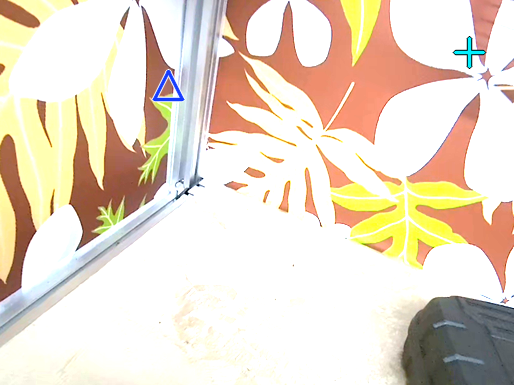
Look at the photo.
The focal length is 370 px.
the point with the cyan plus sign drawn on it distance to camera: 38.4 cm
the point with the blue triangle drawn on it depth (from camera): 47.4 cm
